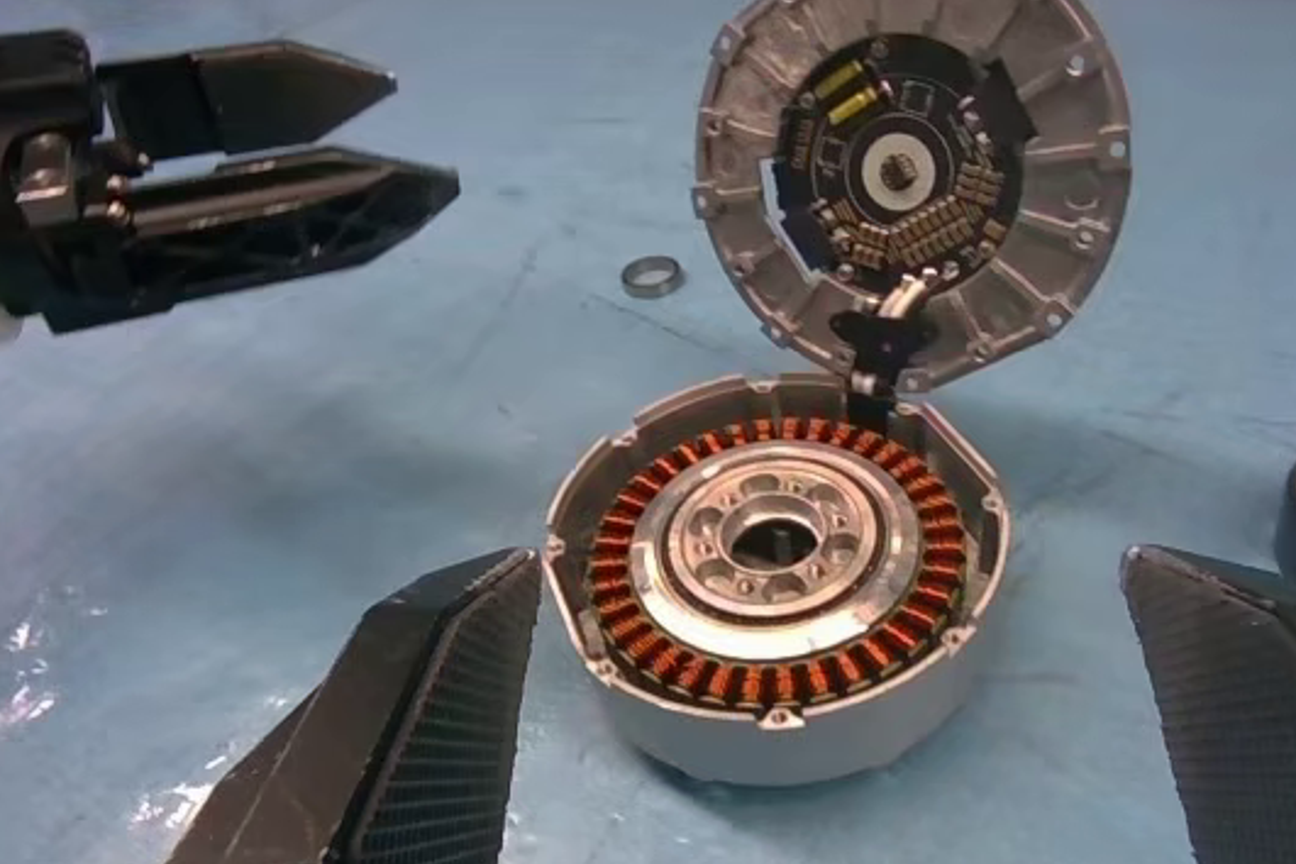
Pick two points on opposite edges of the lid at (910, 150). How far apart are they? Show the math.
Real size ≈ 9.0 cm
Edges: (716, 248), (1109, 51)
Size in pixels = √((1109 - 716)² + (248 - 51)²) = 440 px
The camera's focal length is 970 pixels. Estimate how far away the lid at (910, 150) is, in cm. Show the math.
Depth = focal length · real size / size in pixels = 970 · 9.0 / 440 = 19.8 cm
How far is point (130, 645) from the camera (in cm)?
23.6
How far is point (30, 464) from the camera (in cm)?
29.1
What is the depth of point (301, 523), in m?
0.26
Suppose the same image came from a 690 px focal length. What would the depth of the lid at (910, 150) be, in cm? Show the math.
Depth = focal length · real size / size in pixels = 690 · 9.0 / 440 = 14.1 cm
